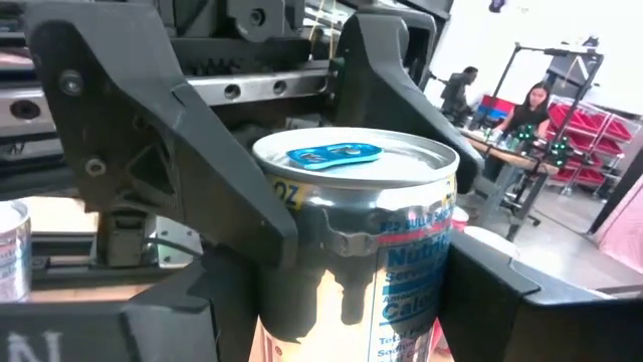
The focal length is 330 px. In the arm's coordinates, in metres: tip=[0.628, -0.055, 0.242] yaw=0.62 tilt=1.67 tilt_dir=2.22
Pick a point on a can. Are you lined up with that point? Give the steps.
Can: pixel (349, 305)
Spot straight below the gripper: (349, 232)
Gap right in the picture ≈ -0.004 m
Gap up in the picture ≈ -0.042 m
Picture right, in the arm's axes = (cos(yaw), sin(yaw)) = (cos(0.62), sin(0.62)) = (0.814, 0.581)
Picture up, in the arm's axes = (-sin(yaw), cos(yaw)) = (-0.581, 0.814)
Move = gap right · picture right + gap up · picture up = -0.004 · (0.814, 0.581) + (-0.042) · (-0.581, 0.814) = (0.021, -0.037) m
Target = tip + move = (0.628, -0.055) + (0.021, -0.037) = (0.649, -0.092) m
Length of the move = √(0.021² + (-0.037)²) = 0.043 m
Lined up (within 0.02 m)? 0.043 ≥ 0.02, so no
